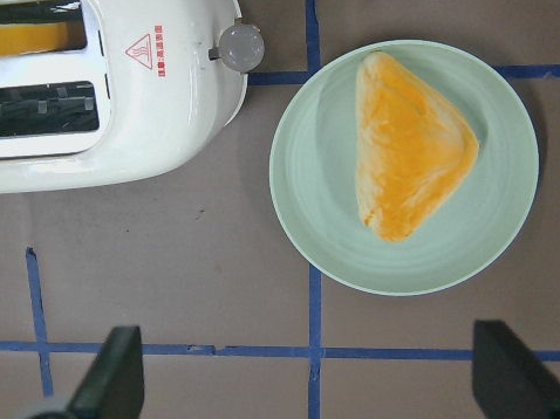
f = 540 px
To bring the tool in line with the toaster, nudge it left.
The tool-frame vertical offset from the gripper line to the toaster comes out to 8 centimetres up.
